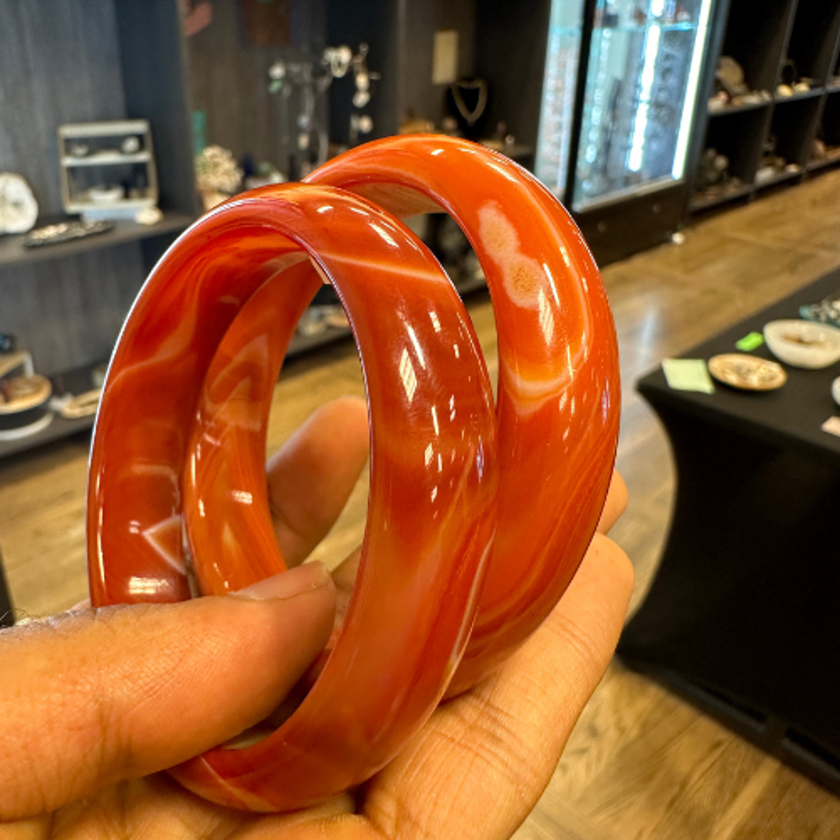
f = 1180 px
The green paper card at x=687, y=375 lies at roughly 1.6 meters from the camera.
